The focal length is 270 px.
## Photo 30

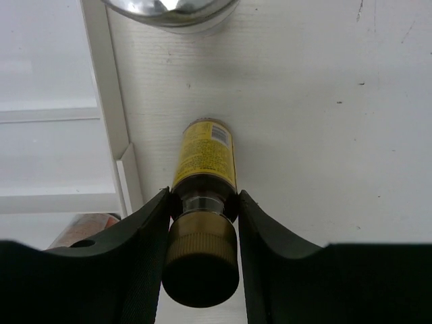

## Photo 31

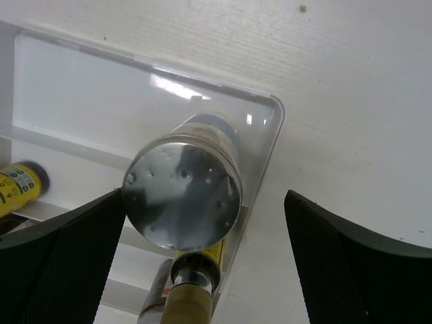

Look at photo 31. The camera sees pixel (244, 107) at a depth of 0.259m.
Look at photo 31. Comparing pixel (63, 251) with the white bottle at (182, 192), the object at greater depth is the white bottle at (182, 192).
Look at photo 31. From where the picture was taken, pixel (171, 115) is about 0.265m away.
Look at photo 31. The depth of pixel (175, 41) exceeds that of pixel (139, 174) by 0.123m.
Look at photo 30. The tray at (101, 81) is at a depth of 0.182m.
